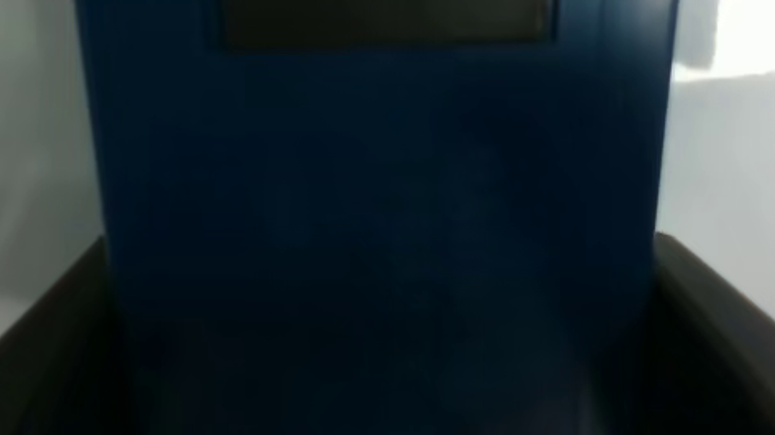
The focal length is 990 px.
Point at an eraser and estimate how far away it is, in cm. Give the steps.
Location: (375, 97)
Endpoints: (86, 84), (669, 84)
Span in the image = 669 − 86 = 583 px
True span ≈ 5.1 cm
Distance from the camera = focal length × true span ÷ span in the image = 990 × 5.1 ÷ 583 = 8.7 cm
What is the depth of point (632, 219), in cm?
9.2
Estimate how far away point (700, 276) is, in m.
0.097
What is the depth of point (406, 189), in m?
0.090
